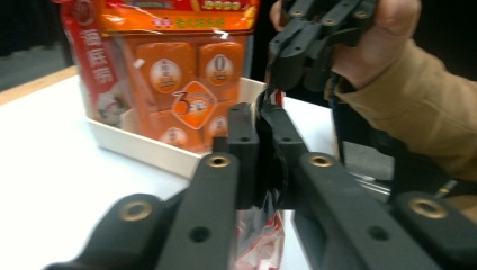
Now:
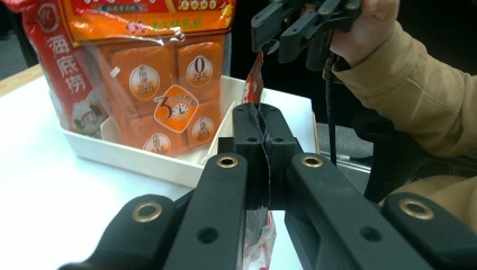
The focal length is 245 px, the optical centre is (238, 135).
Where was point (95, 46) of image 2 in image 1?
[122, 38]
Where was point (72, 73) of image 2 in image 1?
[101, 65]
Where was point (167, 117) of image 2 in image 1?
[184, 112]
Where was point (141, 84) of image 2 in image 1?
[162, 78]
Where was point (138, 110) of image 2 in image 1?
[158, 103]
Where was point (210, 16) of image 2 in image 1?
[233, 17]
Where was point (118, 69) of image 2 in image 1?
[142, 61]
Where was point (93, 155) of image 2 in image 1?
[113, 146]
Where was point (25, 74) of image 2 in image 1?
[61, 74]
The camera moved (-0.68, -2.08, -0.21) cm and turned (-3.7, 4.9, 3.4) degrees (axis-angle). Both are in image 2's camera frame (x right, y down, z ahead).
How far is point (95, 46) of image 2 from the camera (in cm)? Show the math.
Same point in image 1: (122, 38)
Lens distortion: small
With the camera's turn undone = (122, 38) rotated by (3.7, -4.9, -3.4) degrees = (85, 22)
Disparity in y = 22 - 46 = -24 px
Pixels from centre = 22 - 135 = -113 px
Depth = (focal length · move down - pixels from centre · move ahead) / disparity = (245 · (-2.08) - (-113) · (-0.21)) / (-24) = (-509.6 - 23.73) / (-24) = -533.33 / (-24) = 22.2 cm
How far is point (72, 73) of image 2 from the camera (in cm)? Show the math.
Same point in image 1: (101, 65)
Lens distortion: small
With the camera's turn undone = (101, 65) rotated by (3.7, -4.9, -3.4) degrees = (64, 53)
Disparity in y = 53 - 73 = -20 px
Pixels from centre = 53 - 135 = -82 px
Depth = (focal length · move down - pixels from centre · move ahead) / disparity = (245 · (-2.08) - (-82) · (-0.21)) / (-20) = (-509.6 - 17.22) / (-20) = -526.82 / (-20) = 26.3 cm
